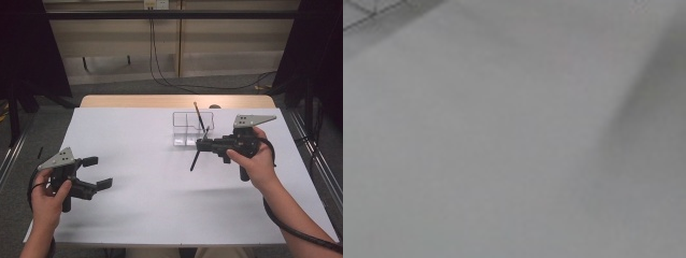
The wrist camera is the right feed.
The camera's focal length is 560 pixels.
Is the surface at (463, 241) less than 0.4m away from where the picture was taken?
yes
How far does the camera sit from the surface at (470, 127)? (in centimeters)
Estimated at 30.5cm.
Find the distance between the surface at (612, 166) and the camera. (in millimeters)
It's roughly 321mm from the lens.
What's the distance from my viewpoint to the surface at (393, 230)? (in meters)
Close to 0.232m.
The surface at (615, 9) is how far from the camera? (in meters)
Close to 0.497m.
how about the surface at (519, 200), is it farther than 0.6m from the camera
no
